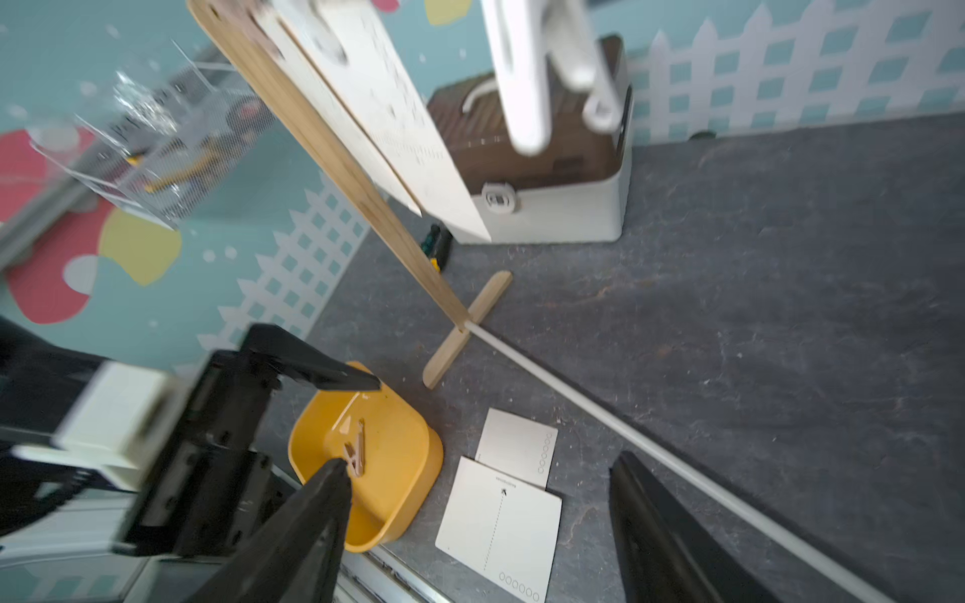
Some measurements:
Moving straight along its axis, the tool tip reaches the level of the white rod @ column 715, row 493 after 5.8in.
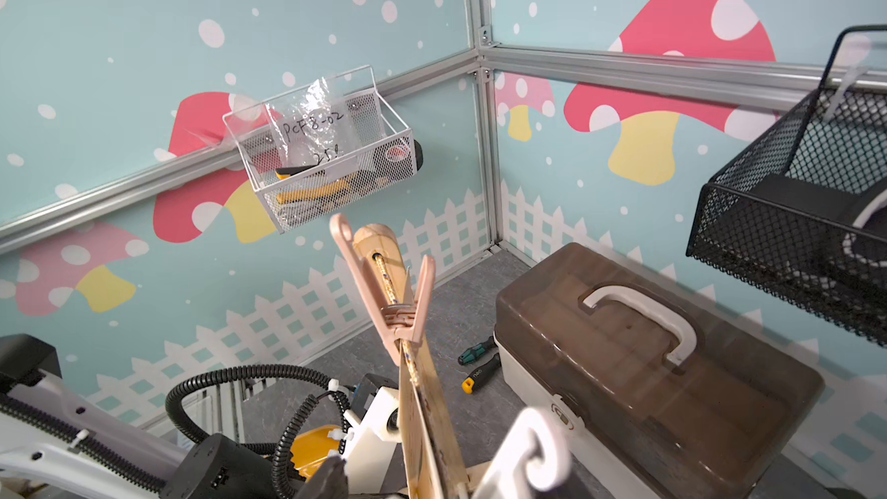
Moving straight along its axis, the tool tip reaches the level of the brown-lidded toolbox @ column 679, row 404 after 7.6in.
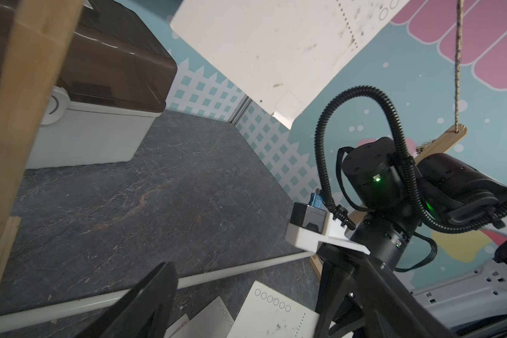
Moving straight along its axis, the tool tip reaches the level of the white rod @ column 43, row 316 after 2.2in.
